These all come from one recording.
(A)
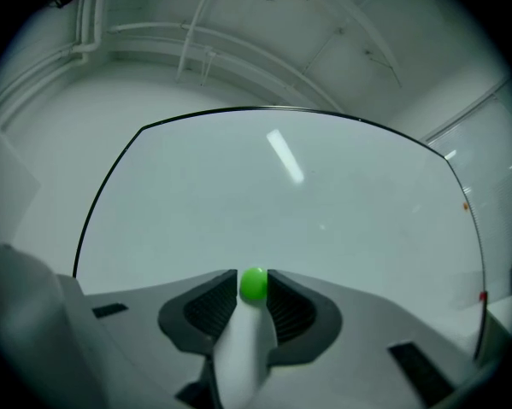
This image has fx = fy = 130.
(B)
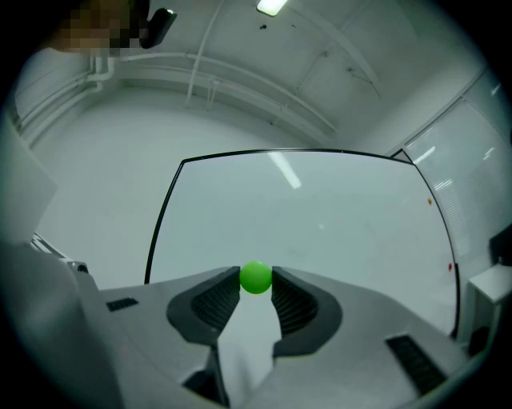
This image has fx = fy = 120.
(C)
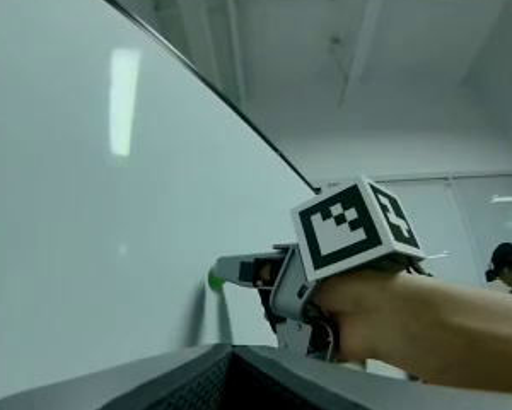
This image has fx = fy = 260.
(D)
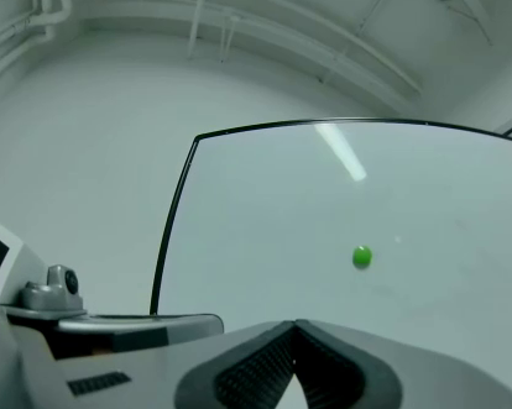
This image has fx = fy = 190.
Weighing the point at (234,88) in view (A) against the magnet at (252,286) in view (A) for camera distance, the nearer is the magnet at (252,286) in view (A).
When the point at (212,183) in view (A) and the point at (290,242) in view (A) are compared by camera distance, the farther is the point at (212,183) in view (A).
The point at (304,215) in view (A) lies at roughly 5.9 inches from the camera.
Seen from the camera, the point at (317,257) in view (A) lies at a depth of 5.0 inches.
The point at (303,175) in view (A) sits 6.9 inches from the camera.
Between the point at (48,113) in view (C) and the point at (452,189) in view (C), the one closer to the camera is the point at (48,113) in view (C).
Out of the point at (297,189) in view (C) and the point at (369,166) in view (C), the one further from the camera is the point at (369,166) in view (C).
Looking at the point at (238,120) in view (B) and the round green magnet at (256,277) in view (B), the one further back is the point at (238,120) in view (B).
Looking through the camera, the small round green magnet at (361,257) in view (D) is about 10.0 inches away.
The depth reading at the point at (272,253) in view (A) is 5.2 inches.
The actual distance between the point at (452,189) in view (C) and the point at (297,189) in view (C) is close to 94.5 inches.
